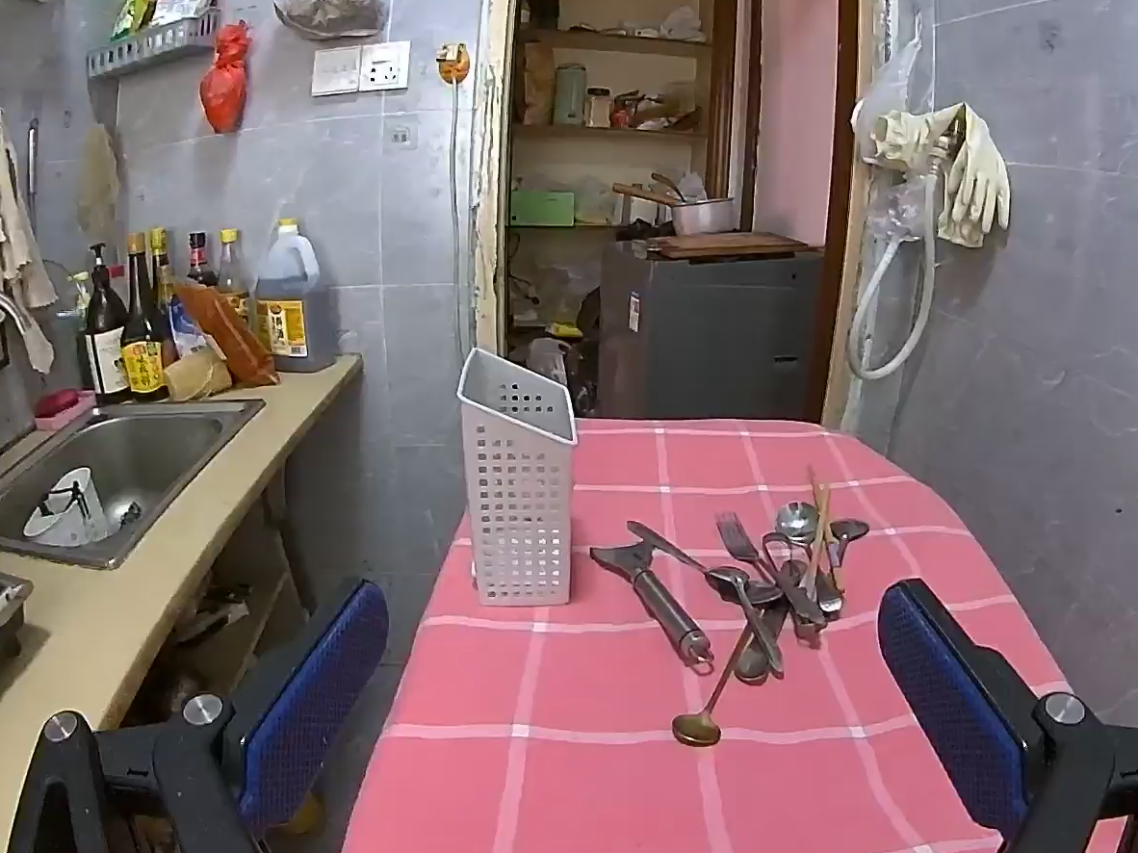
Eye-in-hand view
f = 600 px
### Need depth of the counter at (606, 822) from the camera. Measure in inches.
9.6 inches

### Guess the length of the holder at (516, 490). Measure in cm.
19.2 centimetres

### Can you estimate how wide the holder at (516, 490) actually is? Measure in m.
0.072 metres

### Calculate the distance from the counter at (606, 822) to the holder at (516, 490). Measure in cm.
22.0 centimetres

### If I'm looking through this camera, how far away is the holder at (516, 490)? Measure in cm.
39.0 centimetres

